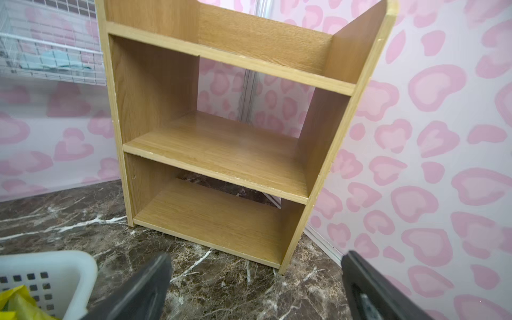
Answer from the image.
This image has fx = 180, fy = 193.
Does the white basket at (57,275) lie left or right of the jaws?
left
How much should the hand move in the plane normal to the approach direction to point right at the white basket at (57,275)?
left by 215 millimetres; down by 102 millimetres
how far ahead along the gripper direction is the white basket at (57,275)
roughly 58 millimetres
